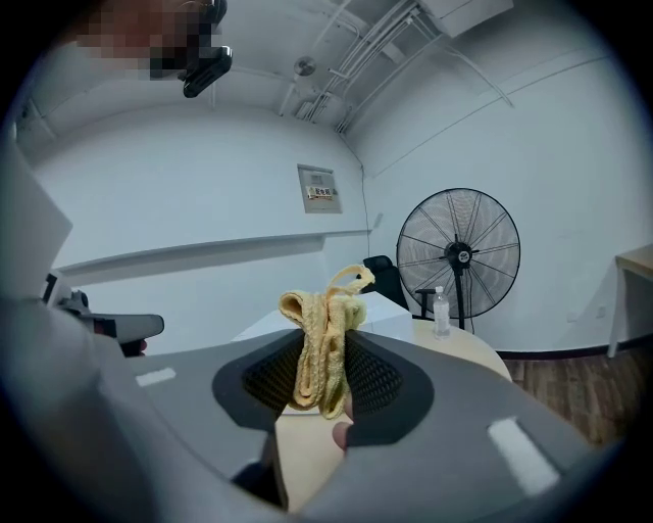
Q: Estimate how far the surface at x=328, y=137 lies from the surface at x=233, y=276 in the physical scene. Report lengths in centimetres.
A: It comes to 199 centimetres.
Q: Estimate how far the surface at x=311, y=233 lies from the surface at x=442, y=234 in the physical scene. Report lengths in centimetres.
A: It comes to 103 centimetres.
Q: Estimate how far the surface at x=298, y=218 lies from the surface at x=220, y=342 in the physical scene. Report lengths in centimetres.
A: It comes to 124 centimetres.
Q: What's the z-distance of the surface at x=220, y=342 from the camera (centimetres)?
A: 99 centimetres, roughly.
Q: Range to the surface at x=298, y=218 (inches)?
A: Depth: 53 inches.
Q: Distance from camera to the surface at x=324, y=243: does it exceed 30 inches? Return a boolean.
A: True
